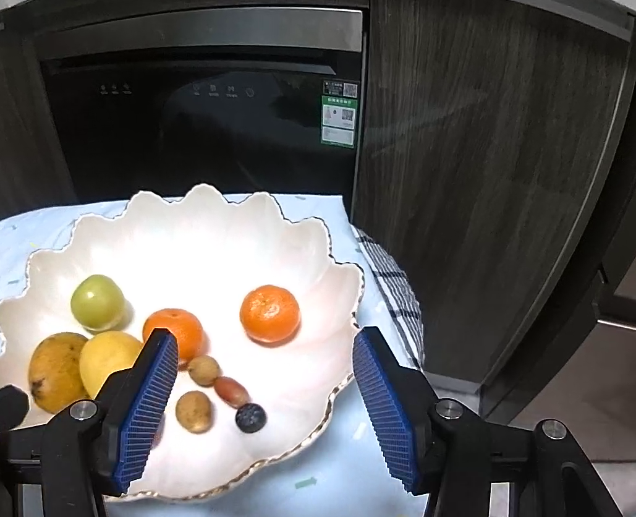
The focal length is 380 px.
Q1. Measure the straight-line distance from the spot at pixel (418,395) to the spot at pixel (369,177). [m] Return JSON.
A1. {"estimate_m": 0.430}

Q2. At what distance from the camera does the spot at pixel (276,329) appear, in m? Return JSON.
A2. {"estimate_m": 0.278}

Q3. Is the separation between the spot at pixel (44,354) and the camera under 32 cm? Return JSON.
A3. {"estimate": true}

